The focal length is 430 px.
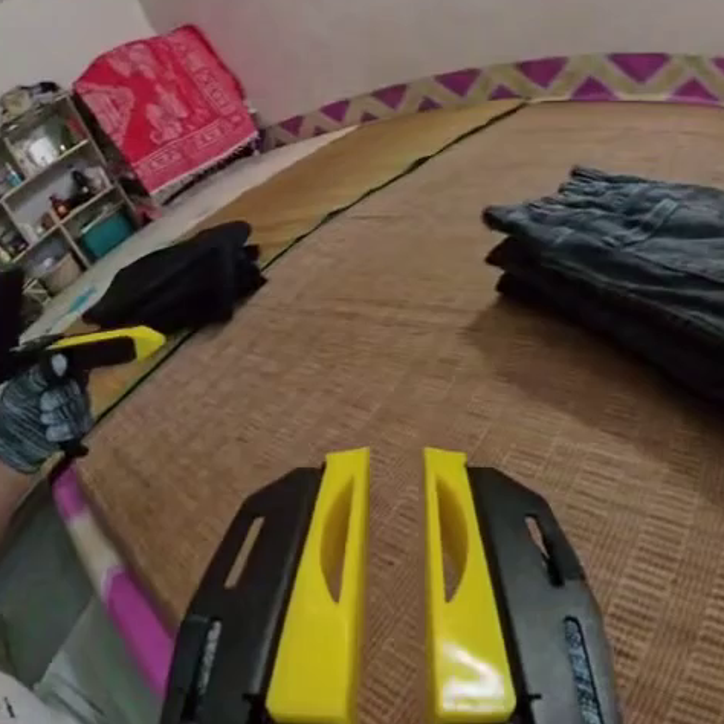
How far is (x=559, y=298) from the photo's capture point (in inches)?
17.31

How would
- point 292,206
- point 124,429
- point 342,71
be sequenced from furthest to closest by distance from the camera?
point 342,71 → point 292,206 → point 124,429

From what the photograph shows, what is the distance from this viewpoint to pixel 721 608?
18.9 centimetres

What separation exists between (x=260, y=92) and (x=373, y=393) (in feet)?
9.565

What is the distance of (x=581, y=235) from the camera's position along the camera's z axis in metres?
0.412

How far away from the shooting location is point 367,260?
0.774 metres

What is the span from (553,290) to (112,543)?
2.026ft

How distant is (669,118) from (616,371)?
1.279 meters

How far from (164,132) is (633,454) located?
119.00 inches

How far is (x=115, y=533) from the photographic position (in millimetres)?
485

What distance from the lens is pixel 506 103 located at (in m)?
1.650

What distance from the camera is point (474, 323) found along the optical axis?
1.704ft

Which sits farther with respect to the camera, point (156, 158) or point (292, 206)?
point (156, 158)

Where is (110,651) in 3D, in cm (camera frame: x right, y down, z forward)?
(-38.9, 40.2, 48.5)

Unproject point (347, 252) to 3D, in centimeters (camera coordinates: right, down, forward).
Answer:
(-2.9, -21.1, 83.5)

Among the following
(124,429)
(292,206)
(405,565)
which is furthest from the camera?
(292,206)

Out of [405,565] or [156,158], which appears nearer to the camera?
[405,565]

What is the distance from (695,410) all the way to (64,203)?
3.282 m

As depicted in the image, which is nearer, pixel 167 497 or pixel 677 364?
pixel 677 364

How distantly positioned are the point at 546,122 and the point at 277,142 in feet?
6.817

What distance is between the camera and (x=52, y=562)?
1.746 meters

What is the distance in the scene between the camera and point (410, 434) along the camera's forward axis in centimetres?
41.7

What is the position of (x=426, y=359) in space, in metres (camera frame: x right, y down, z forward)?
(0.074, -0.004, 0.497)
